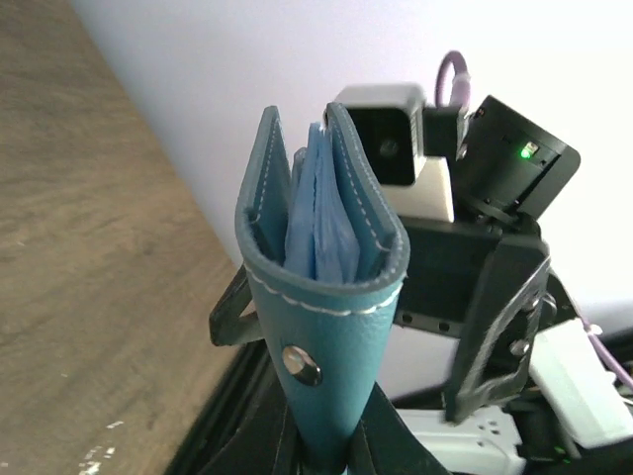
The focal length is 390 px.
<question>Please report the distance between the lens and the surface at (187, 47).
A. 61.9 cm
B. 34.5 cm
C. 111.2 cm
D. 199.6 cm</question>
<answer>A</answer>
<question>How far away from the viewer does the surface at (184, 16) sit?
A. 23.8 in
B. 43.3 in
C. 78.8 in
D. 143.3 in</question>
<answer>A</answer>
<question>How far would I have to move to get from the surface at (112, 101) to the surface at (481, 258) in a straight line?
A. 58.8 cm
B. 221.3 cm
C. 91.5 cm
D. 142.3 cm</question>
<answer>A</answer>
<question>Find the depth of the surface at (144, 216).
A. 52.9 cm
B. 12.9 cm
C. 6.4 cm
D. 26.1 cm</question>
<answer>A</answer>
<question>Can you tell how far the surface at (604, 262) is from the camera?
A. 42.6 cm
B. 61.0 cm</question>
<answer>B</answer>
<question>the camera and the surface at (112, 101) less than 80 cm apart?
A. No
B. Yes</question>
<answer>B</answer>
